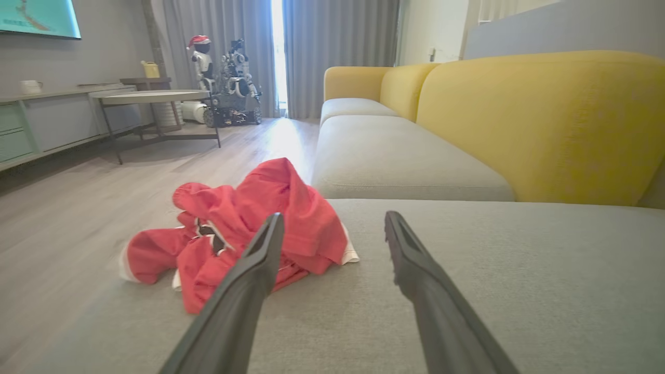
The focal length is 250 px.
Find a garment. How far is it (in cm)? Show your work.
Pixel: (199, 247)
Edge pixels: (120, 269), (331, 207)
Apparent span = √((331 - 120)² + (269 - 207)²) = 220 px
True span ≈ 26.2 cm
Distance = focal length · true span / apparent span = 250 · 26.2 / 220 = 29.8 cm
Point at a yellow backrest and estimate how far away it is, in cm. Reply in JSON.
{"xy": [553, 115], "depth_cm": 61.3}
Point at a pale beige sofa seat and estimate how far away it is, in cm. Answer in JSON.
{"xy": [384, 160], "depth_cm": 76.0}
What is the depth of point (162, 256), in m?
0.299
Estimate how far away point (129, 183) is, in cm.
148.3
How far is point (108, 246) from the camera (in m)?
0.956
